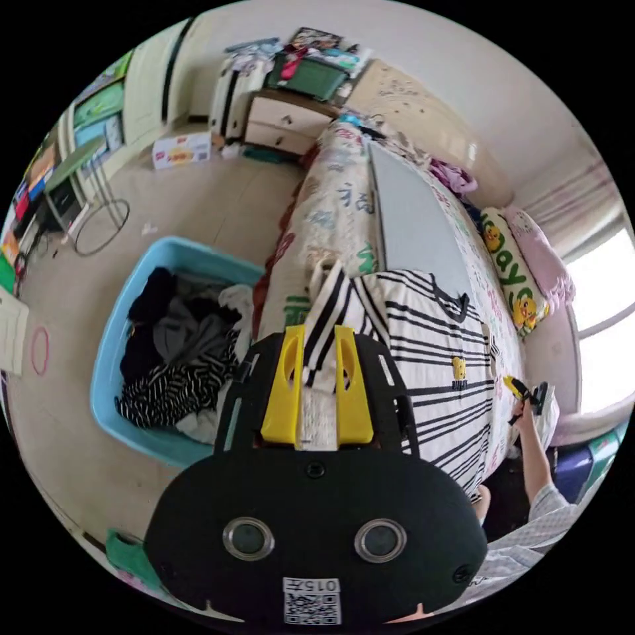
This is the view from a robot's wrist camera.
Estimate the camera's range to the spot at pixel (317, 164). In millimeters, please. Answer: 496 mm from the camera.
Estimate the camera's range to the spot at pixel (257, 211). In millimeters, please. Answer: 847 mm from the camera.
Estimate the camera's range to the spot at pixel (421, 350). In millimeters, please. Answer: 330 mm from the camera.
Estimate the camera's range to the spot at pixel (210, 470). In millimeters, please. Answer: 42 mm from the camera.
Estimate the camera's range to the spot at pixel (462, 221). In millimeters, please. Answer: 922 mm from the camera.
Estimate the camera's range to the spot at pixel (266, 247). In millimeters, please. Answer: 798 mm from the camera.
Depth to the spot at pixel (402, 368), please. In millimeters, please. Answer: It's roughly 295 mm from the lens.
